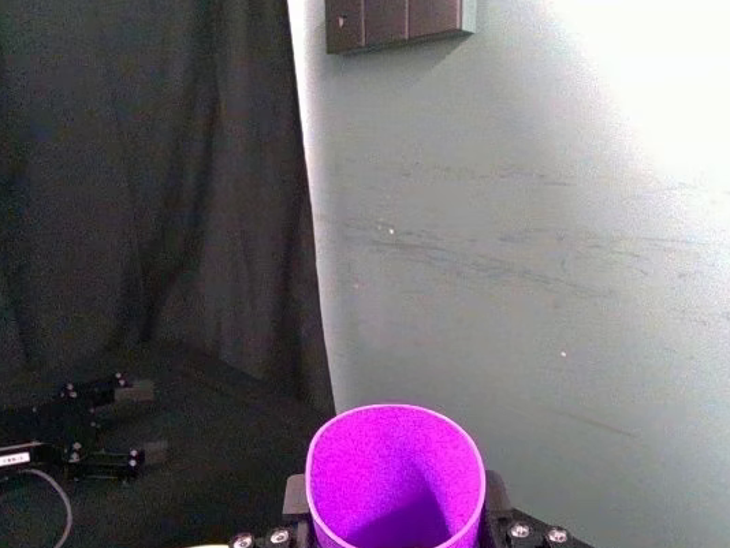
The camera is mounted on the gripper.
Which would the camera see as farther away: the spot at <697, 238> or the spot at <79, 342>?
The spot at <79, 342>
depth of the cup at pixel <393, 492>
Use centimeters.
17.0cm
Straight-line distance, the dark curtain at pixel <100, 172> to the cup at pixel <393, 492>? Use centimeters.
80.4cm
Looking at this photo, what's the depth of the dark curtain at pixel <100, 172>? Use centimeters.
82.1cm
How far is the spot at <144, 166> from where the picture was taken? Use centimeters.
86.3cm
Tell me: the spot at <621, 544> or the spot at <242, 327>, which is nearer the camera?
The spot at <621, 544>
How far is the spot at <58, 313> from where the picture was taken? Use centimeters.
82.1cm
